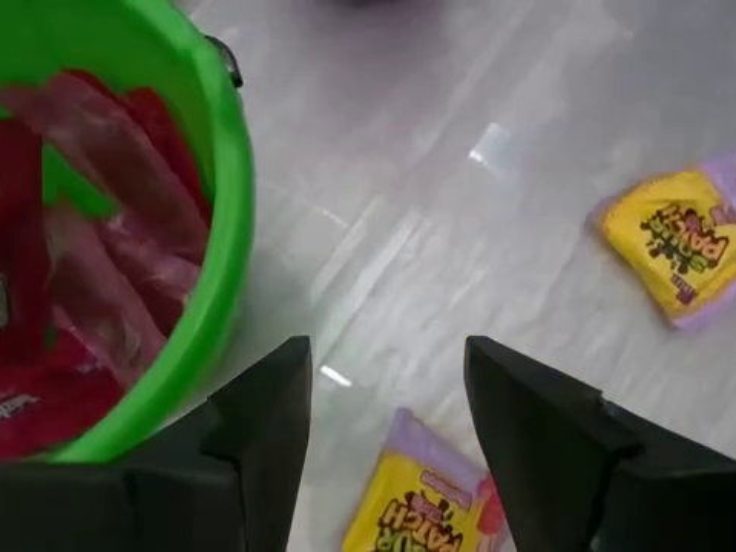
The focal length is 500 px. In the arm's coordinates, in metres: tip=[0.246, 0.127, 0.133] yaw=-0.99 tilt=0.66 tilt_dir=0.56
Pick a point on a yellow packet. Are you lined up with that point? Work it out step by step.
Yellow packet: at (425, 506)
Where the gripper would land, going straight down: (362, 409)
Gap right in the picture ~ 0.025 m
Gap up in the picture ~ -0.042 m
Picture right, in the arm's axes = (cos(yaw), sin(yaw)) = (cos(-0.99), sin(-0.99)) = (0.549, -0.836)
Picture up, in the arm's axes = (-sin(yaw), cos(yaw)) = (0.836, 0.549)
Move = gap right * picture right + gap up * picture up = 0.025 * (0.549, -0.836) + (-0.042) * (0.836, 0.549) = (-0.021, -0.044) m
New position = tip + move = (0.246, 0.127) + (-0.021, -0.044) = (0.225, 0.083) m
Length of the move = sqrt((-0.021)**2 + (-0.044)**2) = 0.049 m
Lined up (within 0.02 m)? 0.049 >= 0.02, so no
